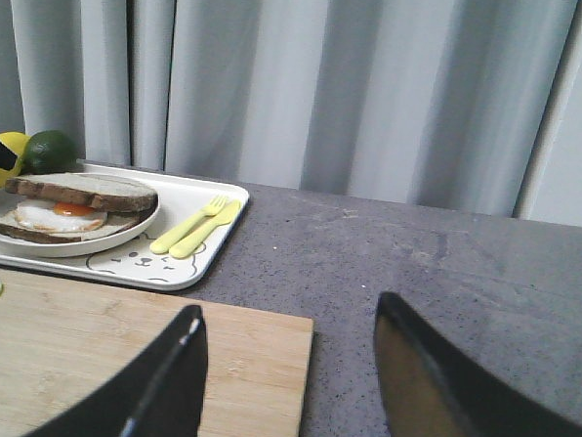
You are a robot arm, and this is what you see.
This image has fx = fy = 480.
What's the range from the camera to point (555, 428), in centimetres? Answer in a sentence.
The distance from the camera to point (555, 428) is 6.3 centimetres.
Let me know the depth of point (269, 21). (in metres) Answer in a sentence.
Seen from the camera, point (269, 21) lies at a depth of 0.689 metres.
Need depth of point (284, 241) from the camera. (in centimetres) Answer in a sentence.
Seen from the camera, point (284, 241) lies at a depth of 59.1 centimetres.
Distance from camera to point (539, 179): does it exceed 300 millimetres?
Yep.
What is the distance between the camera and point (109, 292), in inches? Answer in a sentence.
From the lens, point (109, 292) is about 17.2 inches away.
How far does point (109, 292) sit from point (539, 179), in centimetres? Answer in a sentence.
Measured in 3D, the distance from point (539, 179) to point (109, 292) is 59.3 centimetres.
